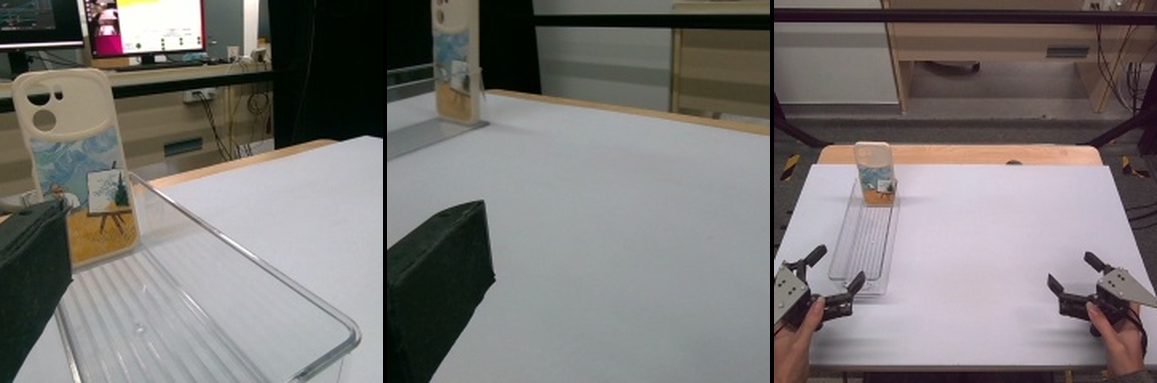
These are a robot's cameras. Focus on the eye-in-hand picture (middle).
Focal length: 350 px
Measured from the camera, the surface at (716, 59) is 135.0 centimetres away.
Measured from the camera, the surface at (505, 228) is 26.4 centimetres away.
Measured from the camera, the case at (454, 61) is 45.6 centimetres away.
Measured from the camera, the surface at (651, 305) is 18.7 centimetres away.
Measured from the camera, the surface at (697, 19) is 103.5 centimetres away.
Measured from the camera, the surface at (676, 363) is 15.5 centimetres away.
